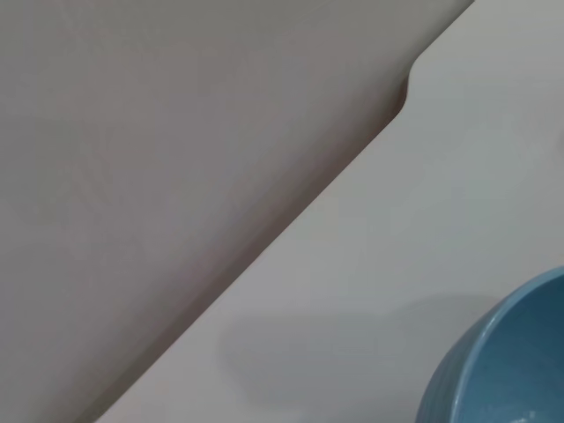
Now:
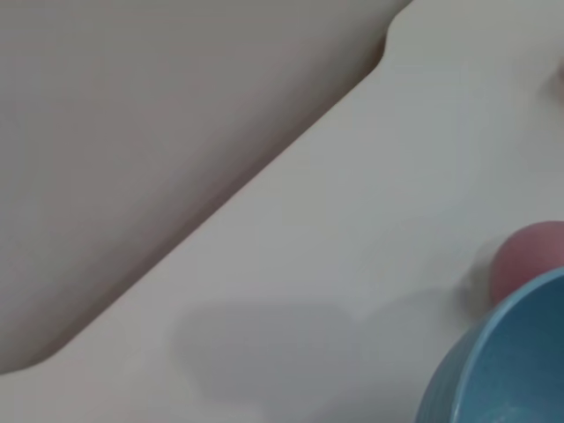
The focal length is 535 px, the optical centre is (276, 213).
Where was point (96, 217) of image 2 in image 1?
[131, 284]
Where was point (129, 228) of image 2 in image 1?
[162, 291]
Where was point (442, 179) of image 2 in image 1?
[472, 227]
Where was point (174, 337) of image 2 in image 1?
[210, 400]
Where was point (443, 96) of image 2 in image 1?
[468, 139]
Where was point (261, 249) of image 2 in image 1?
[292, 307]
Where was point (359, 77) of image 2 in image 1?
[382, 119]
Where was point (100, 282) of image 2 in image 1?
[137, 344]
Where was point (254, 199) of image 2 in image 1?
[283, 254]
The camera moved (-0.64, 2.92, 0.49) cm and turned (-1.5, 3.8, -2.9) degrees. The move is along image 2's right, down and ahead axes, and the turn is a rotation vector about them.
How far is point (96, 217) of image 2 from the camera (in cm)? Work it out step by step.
Same point in image 1: (131, 284)
Lens distortion: small
Corrected for the turn = (131, 284) rotated by (1.5, -3.8, 2.9) degrees = (90, 263)
Disparity in y = 263 - 217 = 46 px
Pixels from centre = 263 - 213 = 50 px
Depth = (focal length * move down - pixels from centre * move ahead) / disparity = (535 * 2.92 - 50 * 0.49) / 46 = (1562.2 - 24.5) / 46 = 1537.7 / 46 = 33.4 cm
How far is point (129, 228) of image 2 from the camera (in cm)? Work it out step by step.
Same point in image 1: (162, 291)
Lens distortion: small
Corrected for the turn = (162, 291) rotated by (1.5, -3.8, 2.9) degrees = (121, 271)
Disparity in y = 271 - 228 = 43 px
Pixels from centre = 271 - 213 = 58 px
Depth = (focal length * move down - pixels from centre * move ahead) / disparity = (535 * 2.92 - 58 * 0.49) / 43 = (1562.2 - 28.42) / 43 = 1533.78 / 43 = 35.7 cm
